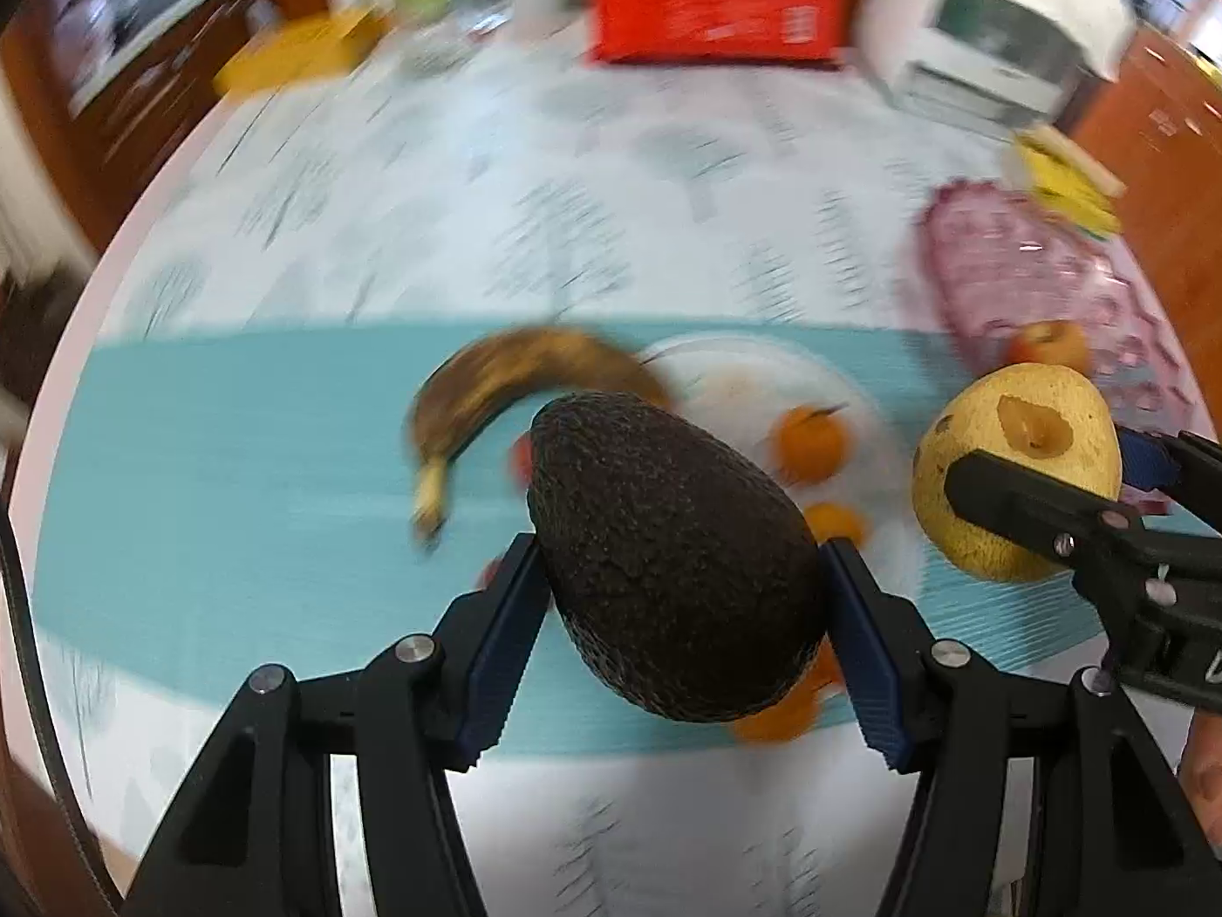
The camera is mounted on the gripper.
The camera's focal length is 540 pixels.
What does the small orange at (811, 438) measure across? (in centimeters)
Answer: About 3.9 cm
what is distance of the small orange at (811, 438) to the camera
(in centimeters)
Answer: About 25.3 cm
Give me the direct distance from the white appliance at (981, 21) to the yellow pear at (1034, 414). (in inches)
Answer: About 21.9 in
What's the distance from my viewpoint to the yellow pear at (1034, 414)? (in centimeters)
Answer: About 12.7 cm
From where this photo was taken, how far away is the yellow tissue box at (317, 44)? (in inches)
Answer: About 14.7 in
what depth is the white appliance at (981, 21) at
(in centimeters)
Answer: About 39.8 cm
